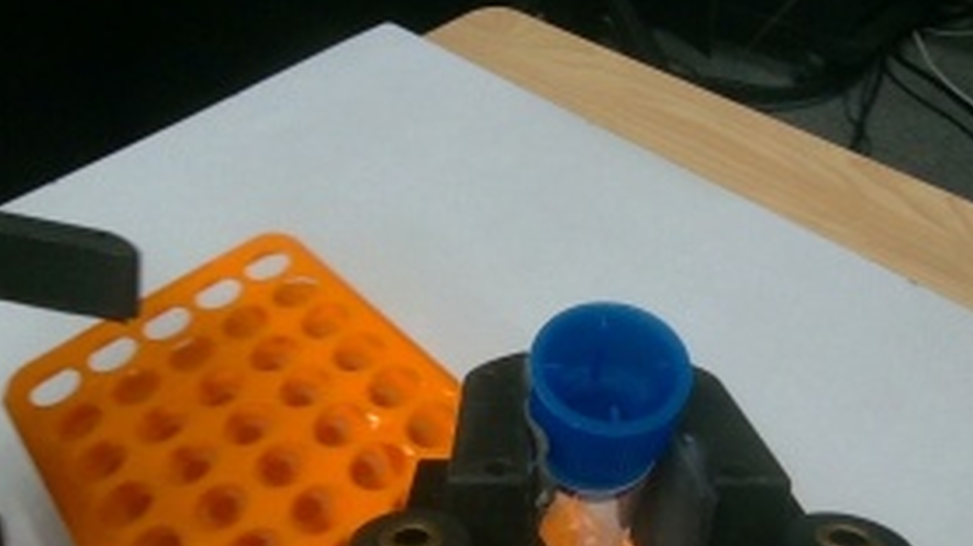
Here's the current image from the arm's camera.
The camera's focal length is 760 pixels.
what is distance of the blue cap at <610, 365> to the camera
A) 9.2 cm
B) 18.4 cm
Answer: A
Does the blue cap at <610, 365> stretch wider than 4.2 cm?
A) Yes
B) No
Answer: B
